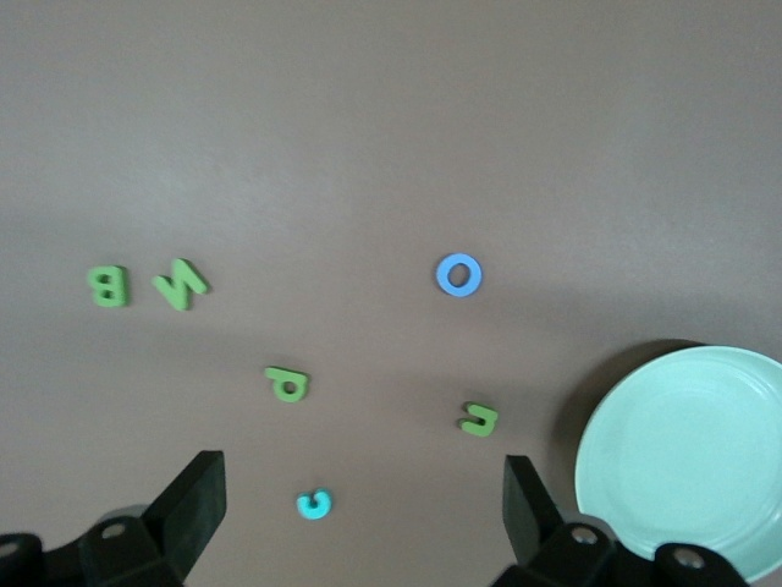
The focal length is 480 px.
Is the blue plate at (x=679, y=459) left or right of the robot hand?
right
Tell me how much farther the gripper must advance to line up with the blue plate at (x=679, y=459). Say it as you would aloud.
twenty-one centimetres
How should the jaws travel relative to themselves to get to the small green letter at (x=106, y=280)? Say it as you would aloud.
left twenty-one centimetres, up six centimetres and forward twenty-one centimetres
